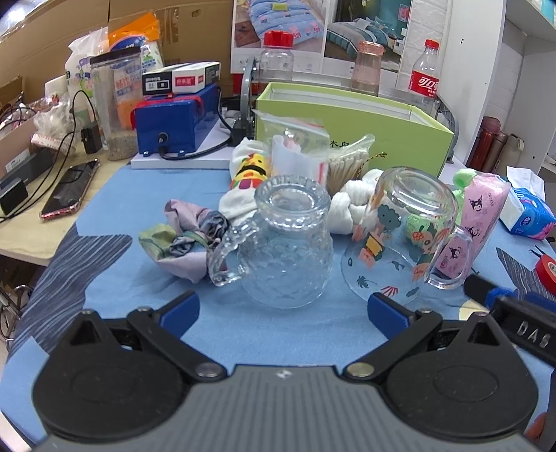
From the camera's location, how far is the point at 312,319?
198 millimetres

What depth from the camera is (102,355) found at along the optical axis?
0.05m

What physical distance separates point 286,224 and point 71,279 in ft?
0.74

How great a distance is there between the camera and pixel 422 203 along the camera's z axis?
0.17m

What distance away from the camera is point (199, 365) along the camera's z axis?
60 mm

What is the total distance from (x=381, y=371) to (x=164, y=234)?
196mm

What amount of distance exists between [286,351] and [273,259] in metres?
0.07

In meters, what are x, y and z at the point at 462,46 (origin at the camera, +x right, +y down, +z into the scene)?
(0.421, -0.445, 0.388)

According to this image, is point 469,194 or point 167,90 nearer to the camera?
point 469,194

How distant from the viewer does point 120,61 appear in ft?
0.94

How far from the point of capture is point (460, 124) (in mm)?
467

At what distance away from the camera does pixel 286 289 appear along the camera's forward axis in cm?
19.2

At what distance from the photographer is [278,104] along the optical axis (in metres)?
0.29

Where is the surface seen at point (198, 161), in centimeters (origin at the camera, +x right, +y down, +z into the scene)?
(-12.8, -10.2, 35.1)

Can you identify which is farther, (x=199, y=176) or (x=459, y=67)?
(x=459, y=67)

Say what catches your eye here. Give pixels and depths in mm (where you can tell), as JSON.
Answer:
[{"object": "white knotted soft toy", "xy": [348, 205], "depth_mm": 245}, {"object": "crumpled patterned cloth", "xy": [184, 240], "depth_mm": 195}, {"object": "phone", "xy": [70, 195], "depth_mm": 290}, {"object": "green plush", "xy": [466, 177]}, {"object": "textured mug", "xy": [285, 247], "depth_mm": 178}, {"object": "inverted printed glass mug", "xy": [407, 229]}]

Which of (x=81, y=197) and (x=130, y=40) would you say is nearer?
(x=81, y=197)

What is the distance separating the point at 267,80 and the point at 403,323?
475 mm
